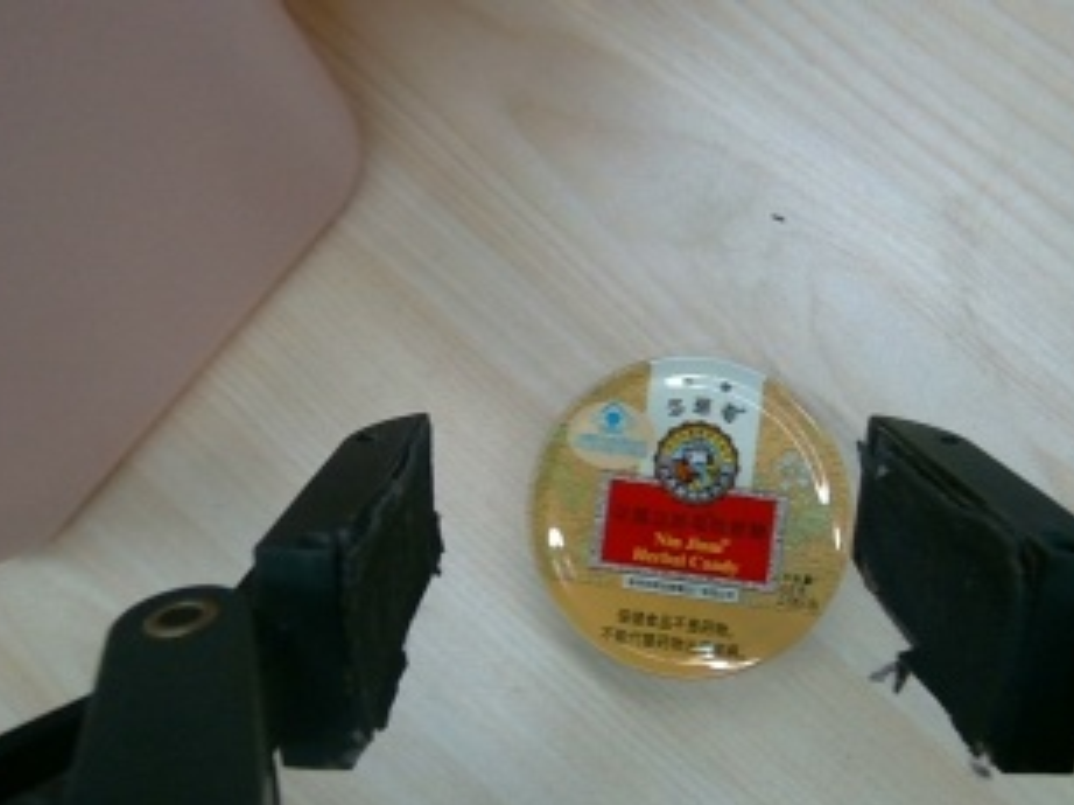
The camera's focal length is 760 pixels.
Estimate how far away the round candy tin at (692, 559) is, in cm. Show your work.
Actual size ≈ 6.8 cm
Edge pixels: (692, 358), (692, 677)
Size in the image = 677 - 358 = 319 px
Depth = focal length * actual size / size in the image = 760 * 6.8 / 319 = 16.2 cm
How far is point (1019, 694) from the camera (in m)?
0.070
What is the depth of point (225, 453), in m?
0.193
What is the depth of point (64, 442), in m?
0.163
